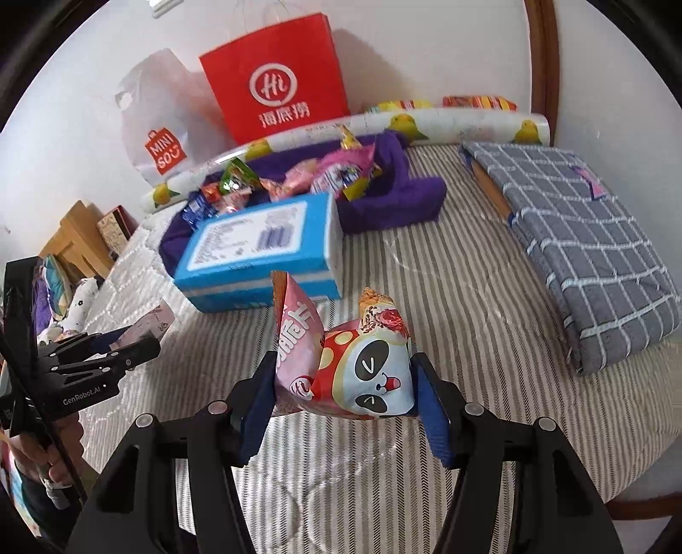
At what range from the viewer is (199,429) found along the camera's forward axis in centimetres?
6.1

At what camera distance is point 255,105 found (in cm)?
37.0

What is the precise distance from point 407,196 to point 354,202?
5.4cm

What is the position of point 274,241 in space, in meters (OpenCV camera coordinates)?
(-0.058, -0.039, 0.204)

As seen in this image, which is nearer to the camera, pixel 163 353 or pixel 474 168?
pixel 163 353

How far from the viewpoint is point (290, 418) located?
0.17 meters

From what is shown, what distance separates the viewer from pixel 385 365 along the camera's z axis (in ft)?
0.31

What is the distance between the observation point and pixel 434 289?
21.9cm

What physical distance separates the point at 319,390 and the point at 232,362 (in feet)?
0.50

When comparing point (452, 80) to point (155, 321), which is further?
point (452, 80)

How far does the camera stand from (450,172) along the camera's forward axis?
332 mm

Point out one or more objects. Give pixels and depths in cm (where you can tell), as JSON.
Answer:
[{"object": "folded grey checked cloth", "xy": [588, 247]}, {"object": "panda-print snack bag", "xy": [362, 371], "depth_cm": 9.4}, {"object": "wooden bedside stand", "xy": [77, 243]}]

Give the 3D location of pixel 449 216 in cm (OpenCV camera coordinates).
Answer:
(11.8, -8.3, 27.4)

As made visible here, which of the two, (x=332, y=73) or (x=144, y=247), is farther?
(x=144, y=247)

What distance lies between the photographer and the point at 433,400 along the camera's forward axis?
3.14 inches

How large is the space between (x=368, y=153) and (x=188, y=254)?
9.25 inches

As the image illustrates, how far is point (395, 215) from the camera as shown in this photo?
25.8 centimetres

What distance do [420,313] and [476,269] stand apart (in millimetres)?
74
